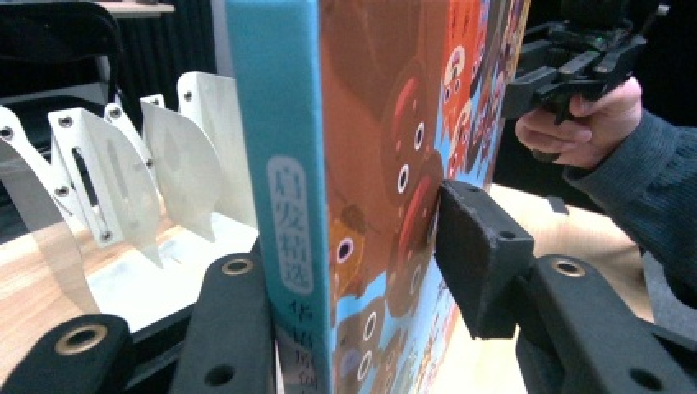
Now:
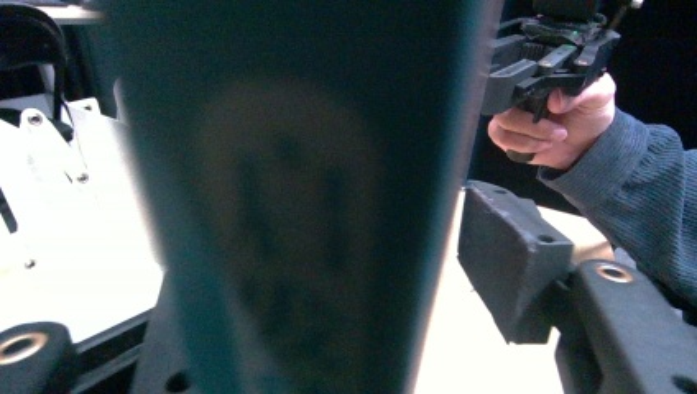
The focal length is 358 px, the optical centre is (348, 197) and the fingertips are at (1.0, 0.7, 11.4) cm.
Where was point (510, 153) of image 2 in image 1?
[535, 152]
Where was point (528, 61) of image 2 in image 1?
[548, 68]
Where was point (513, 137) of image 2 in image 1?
[538, 137]
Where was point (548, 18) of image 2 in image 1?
[574, 24]
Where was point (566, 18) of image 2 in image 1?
[591, 25]
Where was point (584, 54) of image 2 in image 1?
[605, 61]
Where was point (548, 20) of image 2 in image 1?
[574, 26]
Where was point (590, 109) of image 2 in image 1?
[615, 112]
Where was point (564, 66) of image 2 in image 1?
[585, 72]
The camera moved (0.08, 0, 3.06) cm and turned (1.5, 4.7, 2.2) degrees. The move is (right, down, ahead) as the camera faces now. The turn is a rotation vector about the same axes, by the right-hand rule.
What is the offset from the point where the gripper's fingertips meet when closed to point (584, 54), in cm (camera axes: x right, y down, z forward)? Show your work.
Same point in image 1: (605, 61)
Lens distortion: small
Without the rotation = (605, 61) rotated by (-1.5, -4.7, -2.2) degrees = (556, 70)
Parallax in x = 556 − 584 = -28 px
Pixels from centre = 556 − 348 = 208 px
Depth = (focal length × move right − pixels from centre × move ahead) / parallax = (358 × 0.08 − 208 × 3.06) / (-28) = (28.64 − 636.48) / (-28) = -607.84 / (-28) = 21.7 cm
Right of the camera ≈ 14.5 cm
Down from the camera ≈ -8.8 cm
Offset = (right, down, depth) − fingertips = (14.5, -8.8, 21.7) − (1.0, 0.7, 11.4) = (13.5, -9.5, 10.3) cm
Between the fingers? no
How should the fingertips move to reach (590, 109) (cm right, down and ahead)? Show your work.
Same point in image 1: (615, 112)
Lens distortion: small
Without the rotation = (615, 112) rotated by (-1.5, -4.7, -2.2) degrees = (567, 117)
Parallax in x = 567 − 590 = -23 px
Pixels from centre = 567 − 348 = 219 px
Depth = (focal length × move right − pixels from centre × move ahead) / parallax = (358 × 0.08 − 219 × 3.06) / (-23) = (28.64 − 670.14) / (-23) = -641.5 / (-23) = 27.9 cm
Right of the camera ≈ 19.1 cm
Down from the camera ≈ -7.0 cm
Offset = (right, down, depth) − fingertips = (19.1, -7.0, 27.9) − (1.0, 0.7, 11.4) = (18.1, -7.7, 16.5) cm
Between the fingers? no
